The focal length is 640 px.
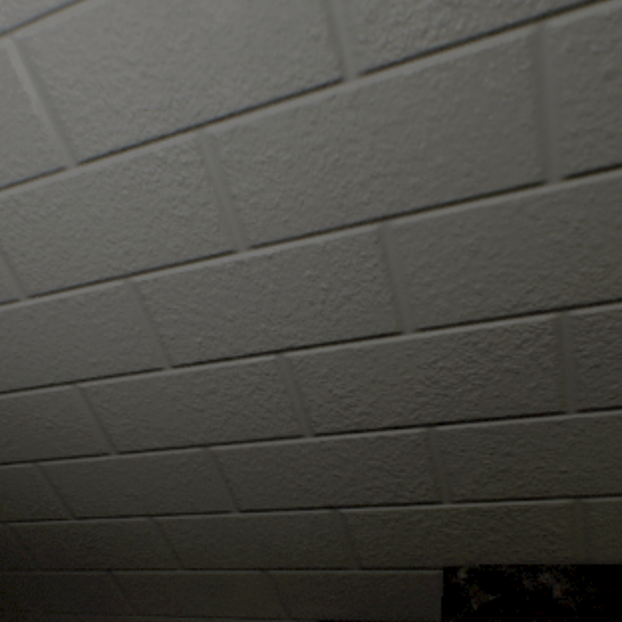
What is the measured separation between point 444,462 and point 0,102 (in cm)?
83

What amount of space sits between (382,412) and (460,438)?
13 cm

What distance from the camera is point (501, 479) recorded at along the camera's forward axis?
1006 mm

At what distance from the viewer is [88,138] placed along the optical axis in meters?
0.89

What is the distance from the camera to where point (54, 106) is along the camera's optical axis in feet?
2.88

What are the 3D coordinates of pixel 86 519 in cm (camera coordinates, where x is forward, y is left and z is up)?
(129, 49, -45)

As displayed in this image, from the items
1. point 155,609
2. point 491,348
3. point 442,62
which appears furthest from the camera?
point 155,609

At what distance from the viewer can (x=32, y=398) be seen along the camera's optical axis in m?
1.15

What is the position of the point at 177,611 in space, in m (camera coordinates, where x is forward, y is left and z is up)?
(1.39, 0.32, -0.71)

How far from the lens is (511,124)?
2.54 ft

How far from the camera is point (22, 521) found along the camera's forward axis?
4.42 feet

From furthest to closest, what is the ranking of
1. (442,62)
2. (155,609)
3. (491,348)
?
(155,609)
(491,348)
(442,62)

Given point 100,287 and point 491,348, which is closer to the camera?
point 491,348

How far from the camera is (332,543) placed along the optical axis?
3.81 feet

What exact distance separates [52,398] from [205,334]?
0.36 meters

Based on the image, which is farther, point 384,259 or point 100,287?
point 100,287

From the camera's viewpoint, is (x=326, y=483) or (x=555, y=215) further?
(x=326, y=483)

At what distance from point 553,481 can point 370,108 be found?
24.3 inches

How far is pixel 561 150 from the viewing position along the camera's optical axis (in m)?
0.78

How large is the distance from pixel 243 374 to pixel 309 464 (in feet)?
0.67

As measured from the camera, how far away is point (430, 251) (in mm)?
861

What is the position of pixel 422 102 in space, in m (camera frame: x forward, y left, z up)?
(0.78, -0.12, 0.23)

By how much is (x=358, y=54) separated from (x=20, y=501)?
112 cm
